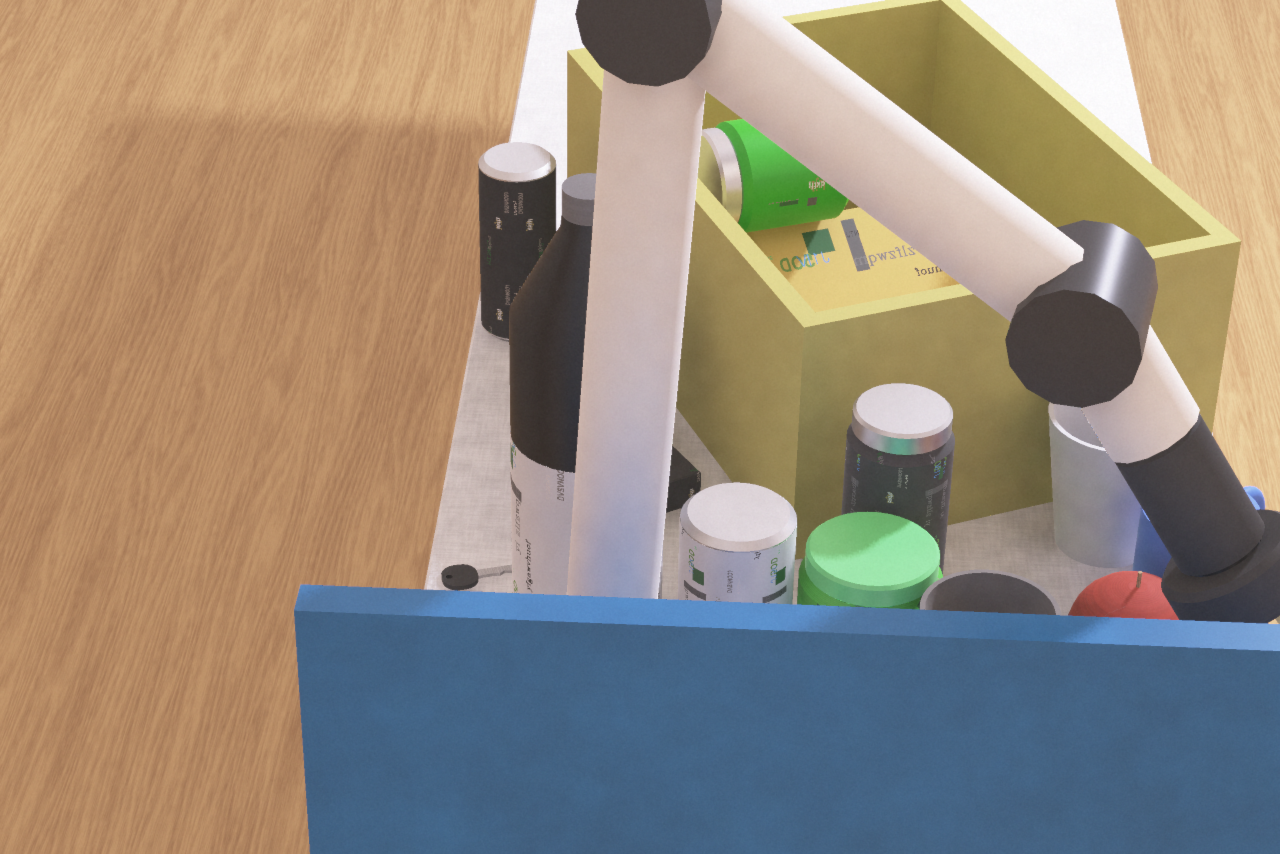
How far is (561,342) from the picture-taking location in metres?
1.503

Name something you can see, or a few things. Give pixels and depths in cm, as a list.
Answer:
- can (512, 224): 189.9 cm

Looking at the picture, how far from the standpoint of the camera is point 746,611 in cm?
126.6

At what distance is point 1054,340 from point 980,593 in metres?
0.335

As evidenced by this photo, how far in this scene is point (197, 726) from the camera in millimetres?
2630

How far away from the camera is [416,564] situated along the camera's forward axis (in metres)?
2.851

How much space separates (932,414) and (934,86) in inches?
20.82

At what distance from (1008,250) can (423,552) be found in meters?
1.663

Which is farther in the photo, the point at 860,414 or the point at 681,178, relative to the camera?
the point at 860,414

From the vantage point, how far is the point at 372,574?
2836mm

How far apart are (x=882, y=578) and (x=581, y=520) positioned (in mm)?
230

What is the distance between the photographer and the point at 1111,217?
1865 mm

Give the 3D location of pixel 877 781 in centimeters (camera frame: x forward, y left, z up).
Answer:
(130.0, -11.1, -16.5)

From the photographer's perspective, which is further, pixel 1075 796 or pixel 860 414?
pixel 860 414

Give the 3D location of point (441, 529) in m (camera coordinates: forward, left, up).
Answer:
(1.765, 0.125, -0.065)

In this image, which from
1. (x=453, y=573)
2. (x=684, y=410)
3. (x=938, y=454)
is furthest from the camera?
(x=684, y=410)

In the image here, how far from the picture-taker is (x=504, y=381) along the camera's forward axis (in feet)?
6.274

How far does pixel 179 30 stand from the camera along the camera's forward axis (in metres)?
3.901
